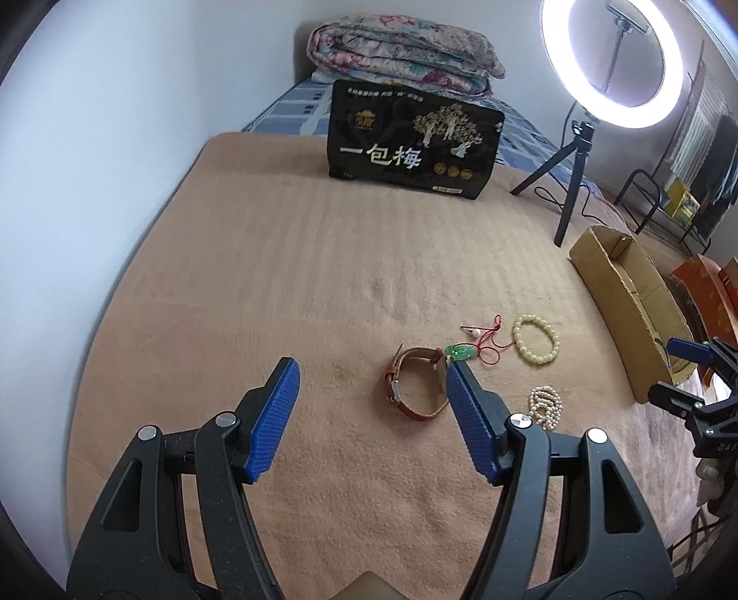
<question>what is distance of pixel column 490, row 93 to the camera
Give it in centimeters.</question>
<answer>85.6 centimeters</answer>
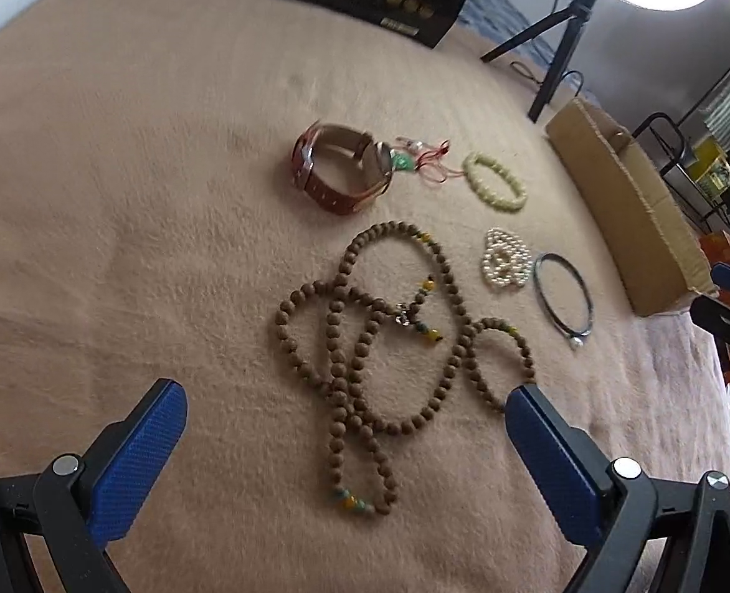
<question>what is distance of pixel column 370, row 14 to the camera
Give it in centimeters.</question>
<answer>35.6 centimeters</answer>
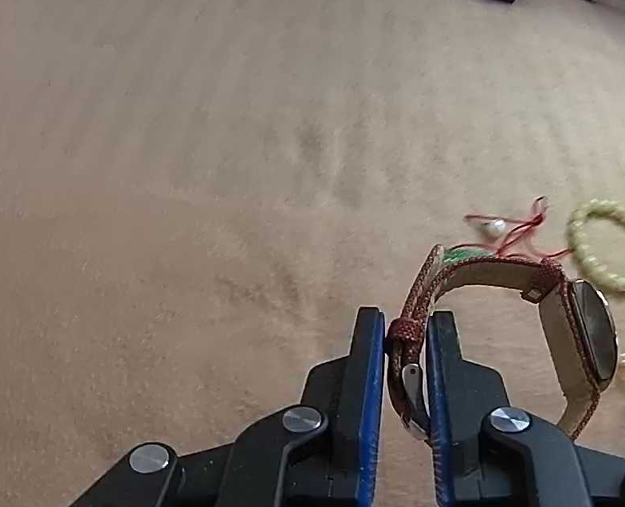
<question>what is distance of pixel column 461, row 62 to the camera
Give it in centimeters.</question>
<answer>29.7 centimeters</answer>
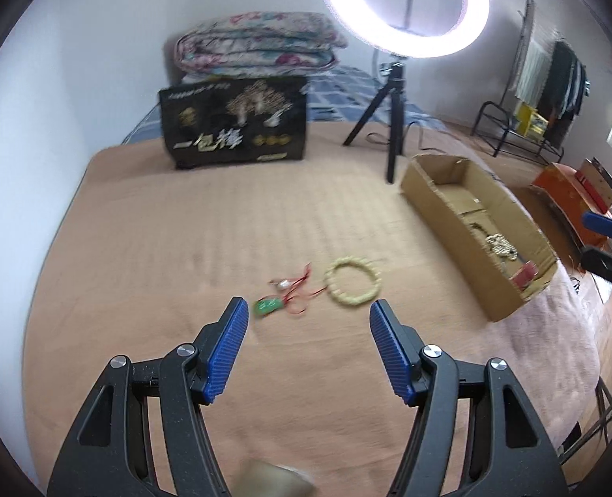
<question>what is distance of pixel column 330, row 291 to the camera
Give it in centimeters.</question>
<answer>24.4 centimeters</answer>
